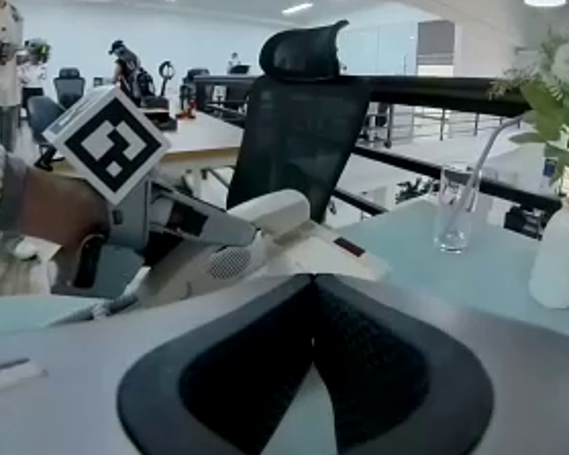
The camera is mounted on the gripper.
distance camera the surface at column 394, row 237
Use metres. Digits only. 0.498
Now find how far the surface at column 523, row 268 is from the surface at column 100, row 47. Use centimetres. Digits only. 654.2
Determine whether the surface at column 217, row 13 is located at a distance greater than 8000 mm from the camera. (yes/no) No.
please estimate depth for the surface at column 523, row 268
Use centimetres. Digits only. 38.5
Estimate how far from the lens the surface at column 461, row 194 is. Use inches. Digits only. 16.2
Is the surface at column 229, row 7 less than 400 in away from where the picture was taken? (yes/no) Yes.
